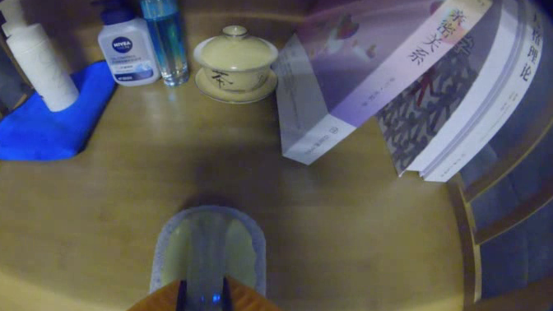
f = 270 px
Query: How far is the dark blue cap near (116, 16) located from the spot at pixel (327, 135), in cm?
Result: ~23.9 centimeters
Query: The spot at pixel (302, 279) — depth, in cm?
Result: ~16.6 centimeters
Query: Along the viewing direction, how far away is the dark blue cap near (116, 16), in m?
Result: ~0.195 meters
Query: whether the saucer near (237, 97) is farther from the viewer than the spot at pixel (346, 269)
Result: yes
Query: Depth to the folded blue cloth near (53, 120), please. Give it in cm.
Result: ~20.7 centimeters
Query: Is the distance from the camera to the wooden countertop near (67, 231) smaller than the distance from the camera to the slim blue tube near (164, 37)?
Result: yes
